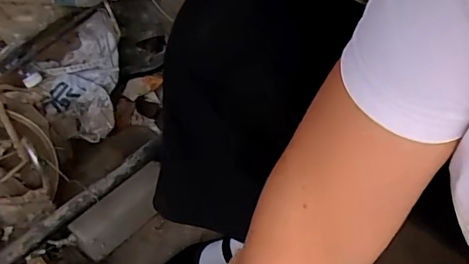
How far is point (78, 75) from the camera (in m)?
0.85
